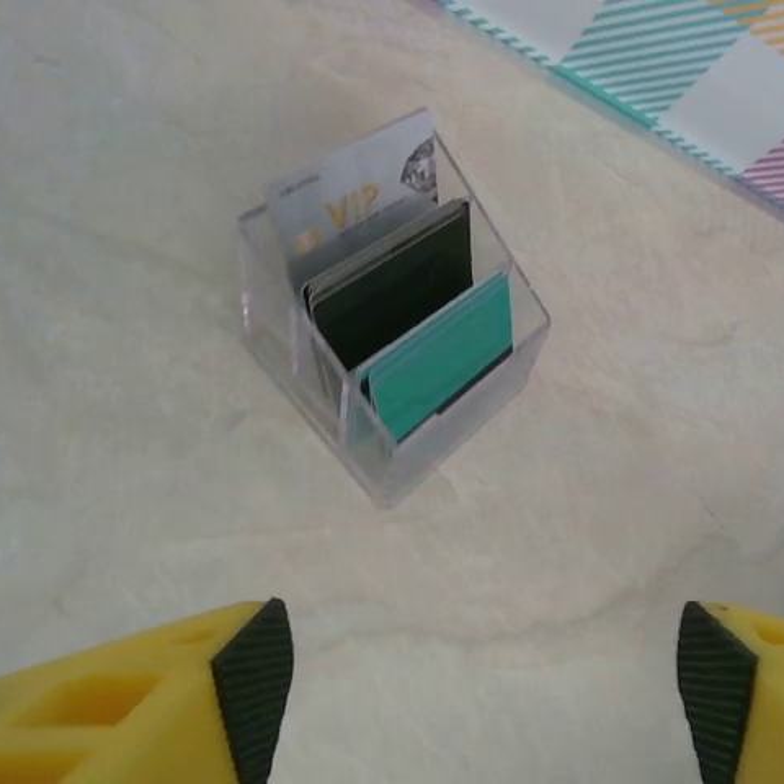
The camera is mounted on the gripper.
To grasp the dark grey card located at (x=394, y=291), the jaws have to slide left.
The teal card located at (x=440, y=351) appears at a camera distance of 26.5 cm.
Horizontally, the teal card located at (x=440, y=351) is offset from the gripper to the left.
The dark grey card located at (x=394, y=291) lies at roughly 25.7 cm from the camera.
